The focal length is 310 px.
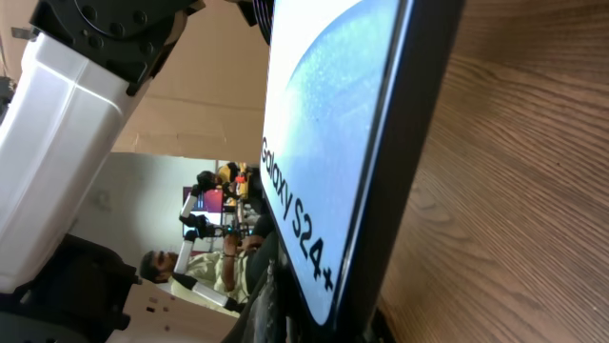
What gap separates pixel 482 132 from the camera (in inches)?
12.07

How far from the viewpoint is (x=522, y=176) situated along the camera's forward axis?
10.37 inches

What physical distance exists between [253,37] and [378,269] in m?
0.728

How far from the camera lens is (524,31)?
27.0 cm

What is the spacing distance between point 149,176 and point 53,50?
3747 mm

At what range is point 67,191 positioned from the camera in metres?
0.204

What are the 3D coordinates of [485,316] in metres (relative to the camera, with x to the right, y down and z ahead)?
(0.173, 0.138, 0.287)

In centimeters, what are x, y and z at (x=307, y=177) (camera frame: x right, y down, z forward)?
(0.1, 0.2, 7.0)

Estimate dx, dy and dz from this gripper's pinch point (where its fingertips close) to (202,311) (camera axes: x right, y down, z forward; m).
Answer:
(-0.101, 0.109, 0.218)

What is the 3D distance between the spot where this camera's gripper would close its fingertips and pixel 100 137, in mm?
171

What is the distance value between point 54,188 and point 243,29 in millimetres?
584

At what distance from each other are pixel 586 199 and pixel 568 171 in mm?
23

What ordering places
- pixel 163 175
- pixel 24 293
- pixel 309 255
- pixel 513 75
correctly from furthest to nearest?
pixel 163 175 > pixel 513 75 > pixel 24 293 > pixel 309 255

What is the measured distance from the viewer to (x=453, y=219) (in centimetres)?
33.6

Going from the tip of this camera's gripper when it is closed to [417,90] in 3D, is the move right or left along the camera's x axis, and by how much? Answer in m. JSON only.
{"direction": "right", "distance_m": 0.017}

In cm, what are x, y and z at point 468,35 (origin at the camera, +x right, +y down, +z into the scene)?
(18.0, -14.5, 33.1)

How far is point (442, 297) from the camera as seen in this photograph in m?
0.343

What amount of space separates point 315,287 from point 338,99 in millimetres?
38

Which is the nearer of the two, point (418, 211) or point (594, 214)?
point (594, 214)

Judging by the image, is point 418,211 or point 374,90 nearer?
point 374,90

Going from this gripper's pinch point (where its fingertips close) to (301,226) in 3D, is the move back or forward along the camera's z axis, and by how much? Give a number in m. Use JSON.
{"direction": "back", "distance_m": 0.021}

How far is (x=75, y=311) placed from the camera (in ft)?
0.770

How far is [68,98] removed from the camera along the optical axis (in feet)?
0.591

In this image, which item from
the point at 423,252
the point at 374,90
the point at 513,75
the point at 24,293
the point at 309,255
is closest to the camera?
the point at 374,90

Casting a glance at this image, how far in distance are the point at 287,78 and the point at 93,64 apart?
14.5cm

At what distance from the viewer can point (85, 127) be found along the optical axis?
189 mm

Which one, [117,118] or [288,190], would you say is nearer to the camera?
[288,190]
